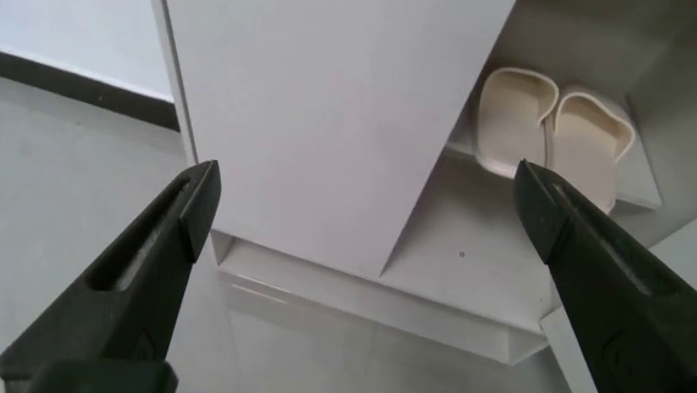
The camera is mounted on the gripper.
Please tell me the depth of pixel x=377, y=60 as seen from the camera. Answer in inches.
12.1

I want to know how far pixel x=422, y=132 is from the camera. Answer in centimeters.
35.0

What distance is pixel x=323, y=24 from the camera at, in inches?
11.7

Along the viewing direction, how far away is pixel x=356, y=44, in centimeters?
30.2

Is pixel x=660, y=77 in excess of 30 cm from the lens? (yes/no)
yes

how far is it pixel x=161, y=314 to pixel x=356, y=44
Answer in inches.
10.4

